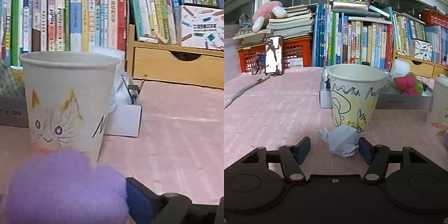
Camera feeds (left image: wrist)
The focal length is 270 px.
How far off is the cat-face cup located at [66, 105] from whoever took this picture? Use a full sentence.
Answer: The cat-face cup located at [66, 105] sits 7.0 in from the camera.
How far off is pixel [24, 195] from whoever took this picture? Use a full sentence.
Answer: Pixel [24, 195] sits 4.5 in from the camera.
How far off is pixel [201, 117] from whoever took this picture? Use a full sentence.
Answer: Pixel [201, 117] sits 14.6 in from the camera.
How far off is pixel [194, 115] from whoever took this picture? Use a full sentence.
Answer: Pixel [194, 115] sits 14.9 in from the camera.
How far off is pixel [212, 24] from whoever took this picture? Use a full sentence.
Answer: Pixel [212, 24] sits 22.4 in from the camera.
